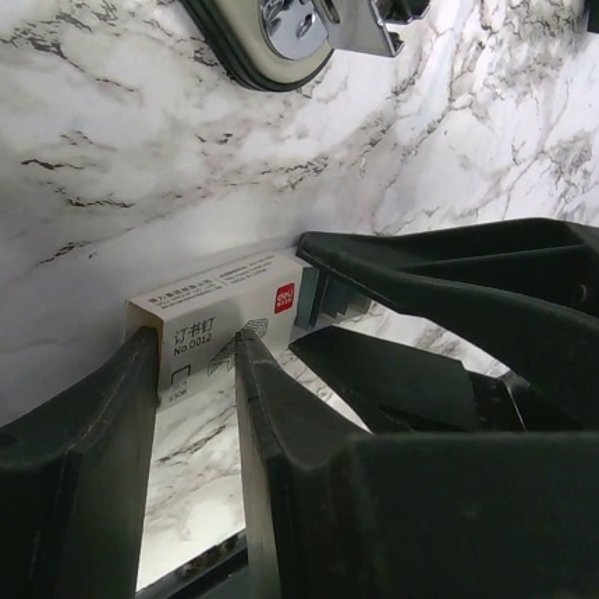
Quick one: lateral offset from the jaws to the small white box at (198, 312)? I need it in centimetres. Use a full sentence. The horizontal offset in the image from the tool tip to the small white box at (198, 312) is 0.1 centimetres to the right.
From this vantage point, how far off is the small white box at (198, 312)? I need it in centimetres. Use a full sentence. The small white box at (198, 312) appears at a camera distance of 14.0 centimetres.
